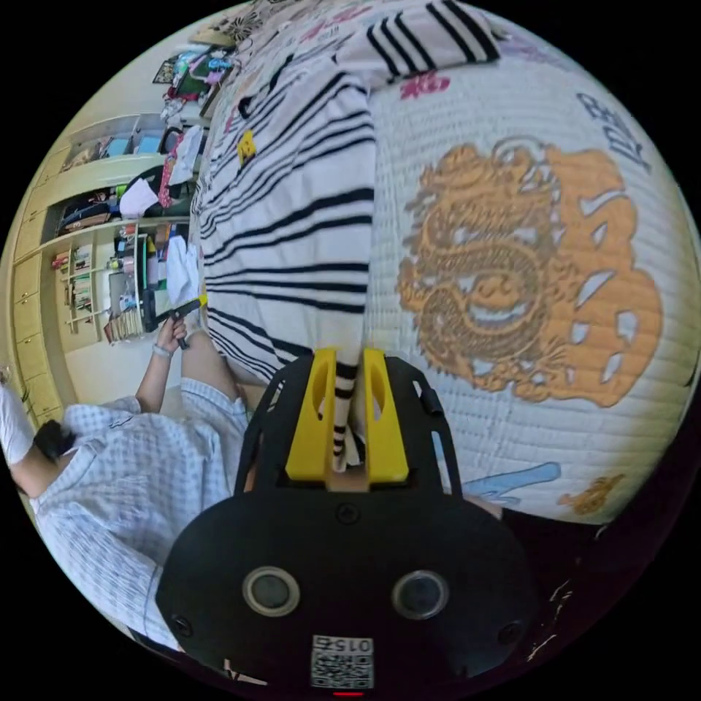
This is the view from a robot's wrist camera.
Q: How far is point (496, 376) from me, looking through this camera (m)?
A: around 0.101 m
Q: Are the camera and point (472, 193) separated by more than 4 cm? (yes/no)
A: yes
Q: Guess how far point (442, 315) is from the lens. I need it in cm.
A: around 11.6 cm
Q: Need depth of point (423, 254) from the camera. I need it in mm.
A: around 115 mm
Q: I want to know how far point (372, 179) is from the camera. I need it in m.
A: around 0.118 m
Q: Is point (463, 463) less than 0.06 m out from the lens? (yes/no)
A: no
